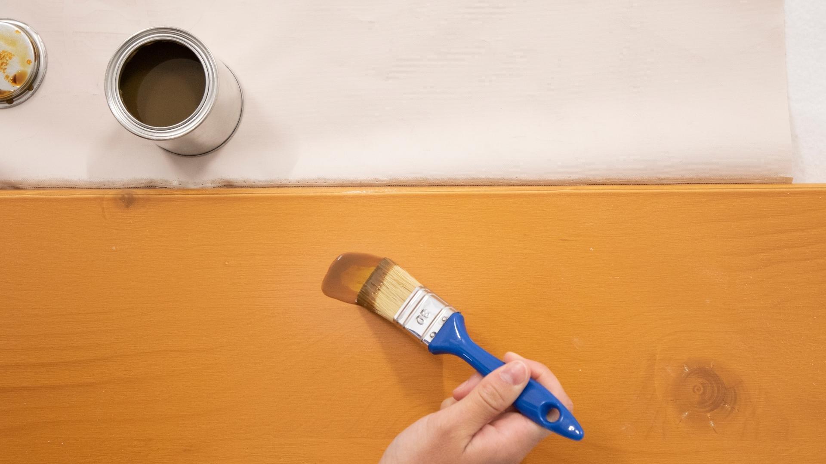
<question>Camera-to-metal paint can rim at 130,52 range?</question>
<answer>42.2 cm</answer>
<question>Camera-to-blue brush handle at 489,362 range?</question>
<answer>40.4 cm</answer>
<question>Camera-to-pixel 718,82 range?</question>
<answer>47.9 cm</answer>
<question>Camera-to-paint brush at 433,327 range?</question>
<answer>41.8 cm</answer>
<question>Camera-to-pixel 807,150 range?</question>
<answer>51.3 cm</answer>
